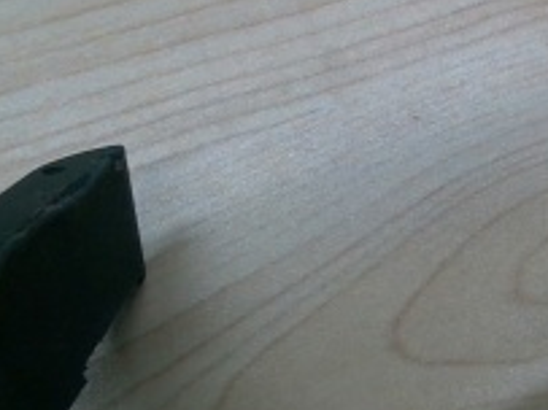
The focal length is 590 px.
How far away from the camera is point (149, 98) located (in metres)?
0.116

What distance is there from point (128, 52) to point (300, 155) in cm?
4.1

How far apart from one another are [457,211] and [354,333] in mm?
27

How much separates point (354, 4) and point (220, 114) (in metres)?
0.036

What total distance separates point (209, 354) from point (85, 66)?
0.202ft

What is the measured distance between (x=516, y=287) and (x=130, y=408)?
2.54 inches

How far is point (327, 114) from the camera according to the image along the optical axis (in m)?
0.109

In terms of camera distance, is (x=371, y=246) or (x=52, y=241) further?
(x=371, y=246)

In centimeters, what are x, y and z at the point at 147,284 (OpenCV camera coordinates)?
(-2.1, 1.3, 10.3)

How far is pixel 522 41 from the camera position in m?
0.109

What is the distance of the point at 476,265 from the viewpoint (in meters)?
0.096

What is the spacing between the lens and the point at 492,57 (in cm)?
10.9

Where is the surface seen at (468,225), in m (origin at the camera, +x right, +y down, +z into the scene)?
(0.034, 0.004, 0.098)

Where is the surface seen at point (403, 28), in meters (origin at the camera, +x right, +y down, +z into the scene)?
(0.026, -0.035, 0.114)

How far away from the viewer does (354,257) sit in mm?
99

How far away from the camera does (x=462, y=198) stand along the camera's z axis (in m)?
0.100

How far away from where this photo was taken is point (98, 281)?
8.1cm

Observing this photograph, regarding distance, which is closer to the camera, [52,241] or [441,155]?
[52,241]

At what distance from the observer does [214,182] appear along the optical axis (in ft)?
0.354

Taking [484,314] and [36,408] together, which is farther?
[484,314]

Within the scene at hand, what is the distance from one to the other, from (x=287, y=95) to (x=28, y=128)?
48 millimetres
